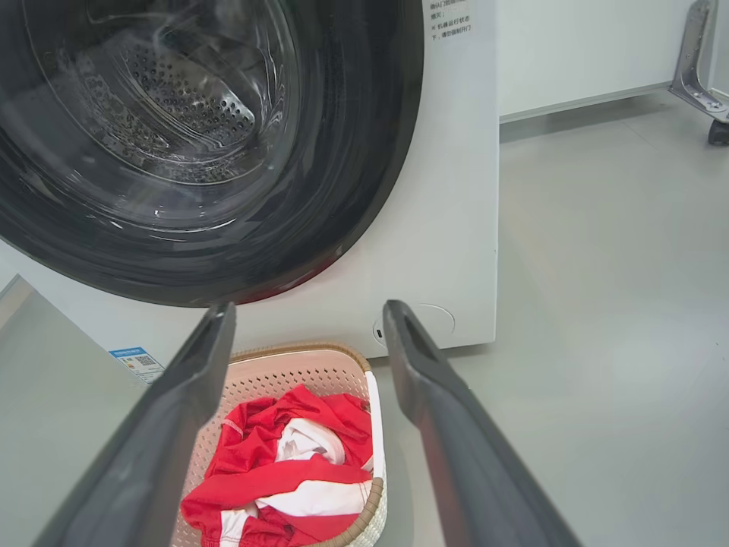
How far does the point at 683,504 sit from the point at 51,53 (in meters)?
0.768

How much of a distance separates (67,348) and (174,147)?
0.809 m

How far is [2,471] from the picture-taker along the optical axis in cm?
61.8

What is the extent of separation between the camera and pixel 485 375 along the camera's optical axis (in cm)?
55.3

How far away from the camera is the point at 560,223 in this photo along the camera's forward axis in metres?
0.768

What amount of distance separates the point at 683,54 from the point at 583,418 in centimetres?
88.2

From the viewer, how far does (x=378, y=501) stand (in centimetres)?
33.7

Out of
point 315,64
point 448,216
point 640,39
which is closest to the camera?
point 315,64

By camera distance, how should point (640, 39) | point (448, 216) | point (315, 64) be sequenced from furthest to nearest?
point (640, 39)
point (448, 216)
point (315, 64)

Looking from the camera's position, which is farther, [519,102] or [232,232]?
[519,102]

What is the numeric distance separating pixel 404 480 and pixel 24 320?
118.8 cm

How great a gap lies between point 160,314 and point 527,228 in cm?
67.7

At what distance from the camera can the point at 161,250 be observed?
41.2 cm

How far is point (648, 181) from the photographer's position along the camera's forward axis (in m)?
0.797

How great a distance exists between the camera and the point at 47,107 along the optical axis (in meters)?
0.350

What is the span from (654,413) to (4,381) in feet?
4.241

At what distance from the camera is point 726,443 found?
42.2 cm

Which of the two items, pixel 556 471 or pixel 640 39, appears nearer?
pixel 556 471

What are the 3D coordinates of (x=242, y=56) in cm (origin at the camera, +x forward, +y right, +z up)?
(34.8, -11.3, 20.0)

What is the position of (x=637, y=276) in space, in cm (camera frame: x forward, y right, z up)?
(62.7, 42.6, -0.7)

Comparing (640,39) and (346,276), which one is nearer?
(346,276)

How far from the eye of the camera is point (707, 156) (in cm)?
81.7

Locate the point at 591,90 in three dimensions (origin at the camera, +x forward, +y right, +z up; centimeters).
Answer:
(93.4, 51.5, 41.6)
